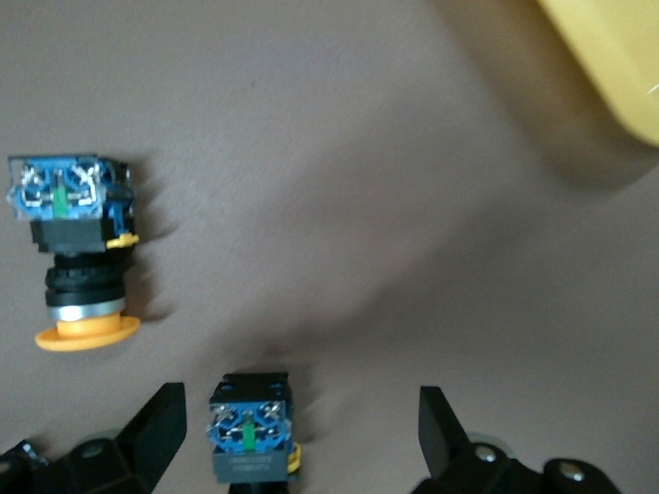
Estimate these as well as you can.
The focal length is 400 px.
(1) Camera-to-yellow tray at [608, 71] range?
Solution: 153 millimeters
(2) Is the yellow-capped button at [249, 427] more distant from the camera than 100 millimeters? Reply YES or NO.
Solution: YES
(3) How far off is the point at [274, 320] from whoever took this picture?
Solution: 196 millimeters
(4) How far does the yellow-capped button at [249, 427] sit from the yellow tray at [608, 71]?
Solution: 206 millimeters
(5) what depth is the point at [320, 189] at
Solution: 187 millimeters
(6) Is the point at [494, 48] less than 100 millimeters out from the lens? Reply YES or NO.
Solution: NO
